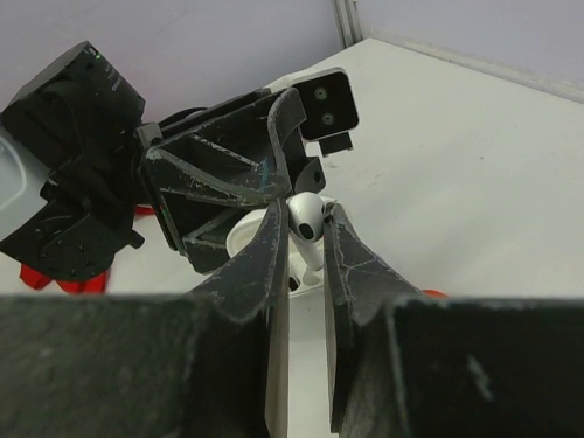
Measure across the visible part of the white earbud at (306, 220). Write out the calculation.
Real size ~ 2.6 cm
Endpoints: (306, 193), (306, 263)
Apparent size = 263 - 193 = 70 px
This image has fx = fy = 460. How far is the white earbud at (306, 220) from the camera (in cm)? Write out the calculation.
Depth = focal length * real size / apparent size = 460 * 2.6 / 70 = 17.1 cm
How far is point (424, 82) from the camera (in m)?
0.656
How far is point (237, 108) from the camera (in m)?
0.264
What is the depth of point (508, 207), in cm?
43.0
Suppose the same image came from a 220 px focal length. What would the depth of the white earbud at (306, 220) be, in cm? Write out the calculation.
Depth = focal length * real size / apparent size = 220 * 2.6 / 70 = 8.2 cm
